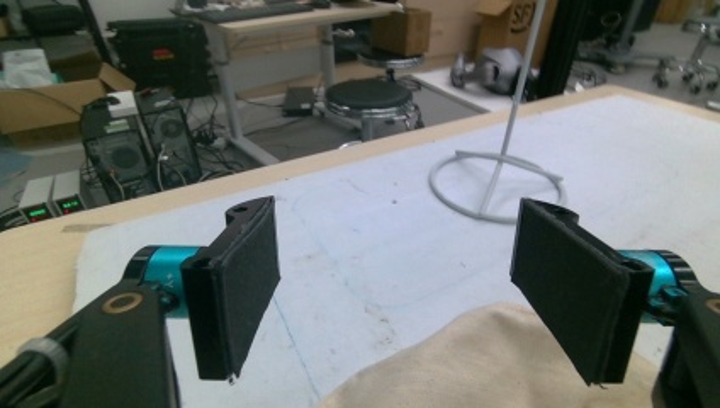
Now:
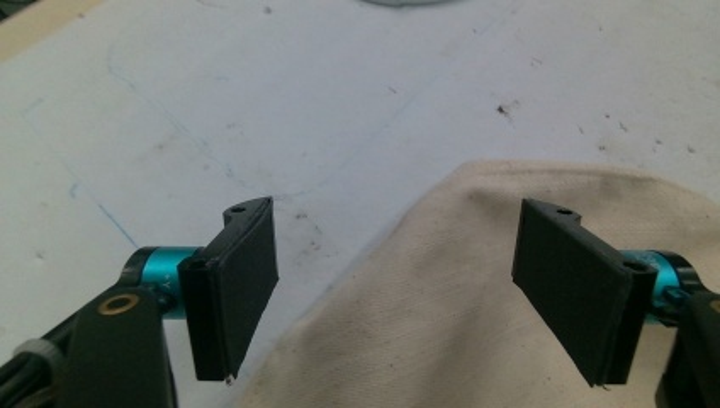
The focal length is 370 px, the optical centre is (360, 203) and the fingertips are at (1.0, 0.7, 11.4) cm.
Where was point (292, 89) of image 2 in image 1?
[398, 247]
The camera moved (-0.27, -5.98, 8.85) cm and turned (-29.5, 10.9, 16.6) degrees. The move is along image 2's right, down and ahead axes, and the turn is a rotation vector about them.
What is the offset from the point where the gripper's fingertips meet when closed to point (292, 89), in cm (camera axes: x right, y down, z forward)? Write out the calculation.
Same point in image 1: (398, 247)
Lens distortion: small
Corrected for the turn = (398, 247) rotated by (29.5, -10.9, -16.6) degrees = (309, 47)
Shift in y = 47 - 89 = -42 px
Pixels from centre = 47 - 203 = -156 px
Depth = (focal length * move down - pixels from centre * move ahead) / shift = (370 * (-5.98) - (-156) * 8.85) / (-42) = (-2212.6 - (-1380.6)) / (-42) = -832 / (-42) = 19.8 cm
Right of the camera = (x - centre x) * depth / focal length = (292 - 360) * 19.8 / 370 = -3.6 cm
Down from the camera = (y - centre y) * depth / focal length = (89 - 203) * 19.8 / 370 = -6.1 cm
Offset = (right, down, depth) - fingertips = (-3.6, -6.1, 19.8) - (1.0, 0.7, 11.4) = (-4.6, -6.8, 8.4) cm
Would the fingertips close on that exact spot? no
